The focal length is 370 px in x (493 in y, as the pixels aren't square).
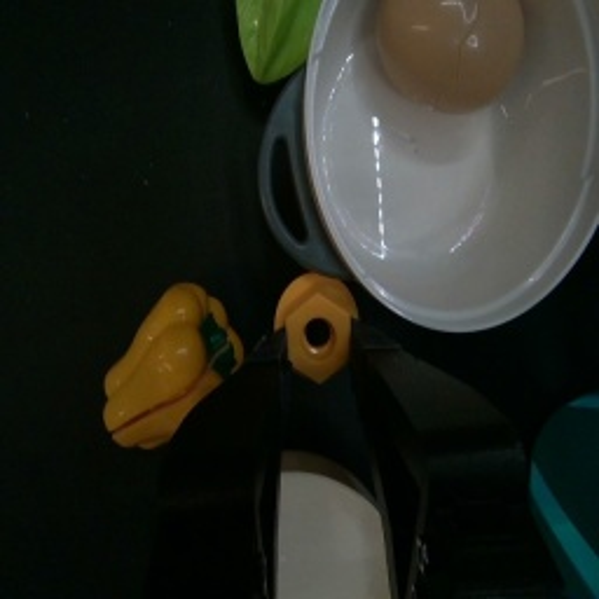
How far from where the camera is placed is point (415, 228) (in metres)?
0.180

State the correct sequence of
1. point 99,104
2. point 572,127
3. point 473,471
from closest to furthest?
point 473,471
point 572,127
point 99,104

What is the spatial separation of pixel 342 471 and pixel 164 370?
3.70 inches

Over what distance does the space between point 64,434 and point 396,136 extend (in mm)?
197

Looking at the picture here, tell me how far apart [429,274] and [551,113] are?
0.230 ft

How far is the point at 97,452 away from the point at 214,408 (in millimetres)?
132

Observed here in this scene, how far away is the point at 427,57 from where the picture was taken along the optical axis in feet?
0.472

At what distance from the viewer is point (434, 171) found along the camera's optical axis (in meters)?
0.178

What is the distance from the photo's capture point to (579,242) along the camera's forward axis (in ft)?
0.464

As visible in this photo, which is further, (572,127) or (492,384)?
(492,384)

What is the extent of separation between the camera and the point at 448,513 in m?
0.071

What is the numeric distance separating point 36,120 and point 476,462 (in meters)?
0.205

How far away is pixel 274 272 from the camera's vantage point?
185 millimetres

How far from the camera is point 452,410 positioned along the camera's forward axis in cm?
8.3

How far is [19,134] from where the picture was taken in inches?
6.66

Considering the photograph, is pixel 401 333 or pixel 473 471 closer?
pixel 473 471

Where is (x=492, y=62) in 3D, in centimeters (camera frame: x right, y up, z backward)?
(7.5, 7.0, -14.3)

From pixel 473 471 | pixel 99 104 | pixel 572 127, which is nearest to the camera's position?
pixel 473 471

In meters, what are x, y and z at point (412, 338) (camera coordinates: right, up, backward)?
(0.059, -0.016, -0.194)

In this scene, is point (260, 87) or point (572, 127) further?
point (260, 87)

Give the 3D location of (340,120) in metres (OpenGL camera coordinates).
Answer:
(0.018, 0.062, -0.172)

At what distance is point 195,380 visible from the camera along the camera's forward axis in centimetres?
14.3

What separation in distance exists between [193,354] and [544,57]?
0.168 meters
